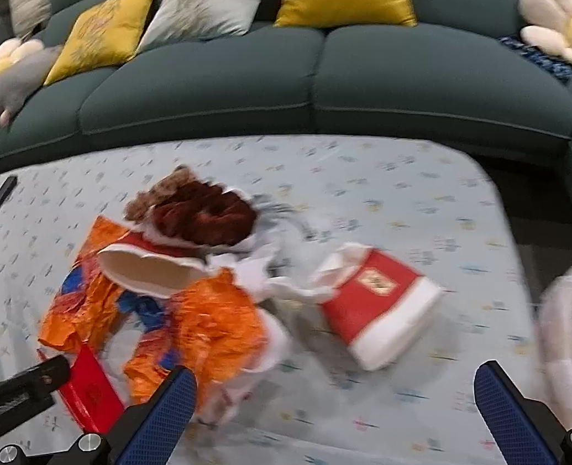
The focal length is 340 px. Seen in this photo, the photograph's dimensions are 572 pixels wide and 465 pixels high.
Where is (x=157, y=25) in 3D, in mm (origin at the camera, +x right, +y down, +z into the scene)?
(-469, -724, 975)

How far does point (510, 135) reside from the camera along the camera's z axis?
2.302 ft

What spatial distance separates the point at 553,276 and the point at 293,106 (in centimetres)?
82.9

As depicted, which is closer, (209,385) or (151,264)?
(209,385)

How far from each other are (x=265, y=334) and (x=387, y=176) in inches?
9.70

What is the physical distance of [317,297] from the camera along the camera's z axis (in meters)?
0.236

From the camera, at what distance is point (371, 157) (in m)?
0.405

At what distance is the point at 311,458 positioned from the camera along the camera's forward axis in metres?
0.200

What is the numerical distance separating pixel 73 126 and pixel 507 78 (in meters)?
1.233

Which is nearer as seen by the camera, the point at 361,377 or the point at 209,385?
the point at 209,385

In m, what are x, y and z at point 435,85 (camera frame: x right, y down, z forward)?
(0.330, -0.351, 0.691)

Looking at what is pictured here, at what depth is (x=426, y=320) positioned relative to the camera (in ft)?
0.771

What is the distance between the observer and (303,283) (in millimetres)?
297

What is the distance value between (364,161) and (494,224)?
170mm

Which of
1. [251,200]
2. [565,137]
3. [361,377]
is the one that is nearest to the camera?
[361,377]

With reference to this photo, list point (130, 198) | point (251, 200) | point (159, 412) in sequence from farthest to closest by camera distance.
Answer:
point (130, 198) → point (251, 200) → point (159, 412)

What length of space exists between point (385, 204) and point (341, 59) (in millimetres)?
583

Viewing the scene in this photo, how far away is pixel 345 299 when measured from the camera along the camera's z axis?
24.8 centimetres

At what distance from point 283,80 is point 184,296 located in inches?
26.29

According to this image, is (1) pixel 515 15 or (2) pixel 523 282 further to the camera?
(1) pixel 515 15

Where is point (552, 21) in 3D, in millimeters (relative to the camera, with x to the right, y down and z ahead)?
(911, -830, 791)

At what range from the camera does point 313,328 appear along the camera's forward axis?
0.268 metres

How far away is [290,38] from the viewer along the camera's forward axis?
0.881m
